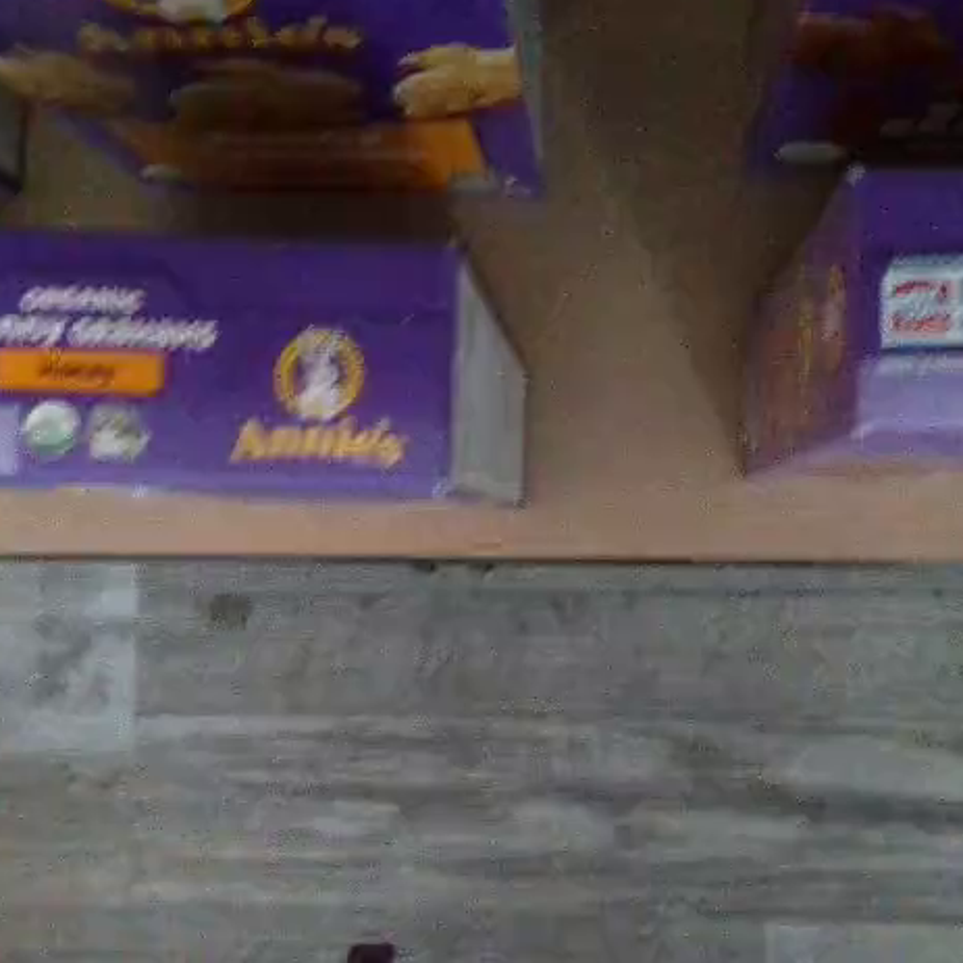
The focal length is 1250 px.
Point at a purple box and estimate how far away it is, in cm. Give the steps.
Pixel: (34, 360)
Edge pixels: (164, 487), (172, 240)
Apparent span = √((172 − 164)² + (487 − 240)²) = 247 px
Real span ≈ 4.6 cm
Distance from the camera = focal length × real span / apparent span = 1250 × 4.6 / 247 = 23.3 cm
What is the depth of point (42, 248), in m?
0.24
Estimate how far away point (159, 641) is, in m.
0.51
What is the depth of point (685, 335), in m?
0.42
